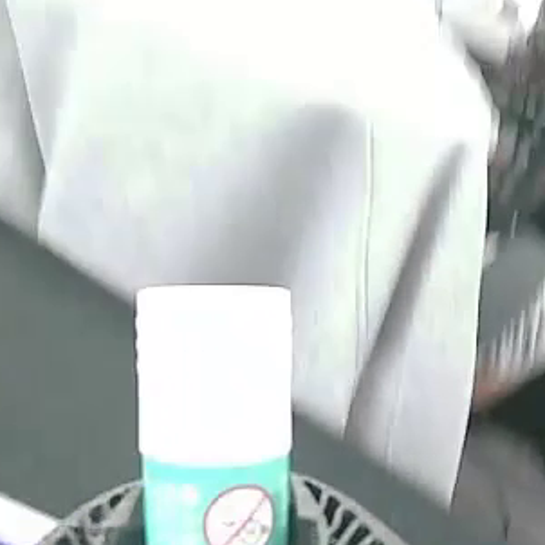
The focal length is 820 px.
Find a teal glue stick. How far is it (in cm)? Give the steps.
Pixel: (213, 345)
Edges: (147, 543), (286, 543)
Size in pixels = 286 - 147 = 139 px
True size ≈ 2.1 cm
Depth = focal length * true size / size in pixels = 820 * 2.1 / 139 = 12.4 cm
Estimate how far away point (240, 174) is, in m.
0.49
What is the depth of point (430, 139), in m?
0.45
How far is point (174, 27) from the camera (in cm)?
47.0
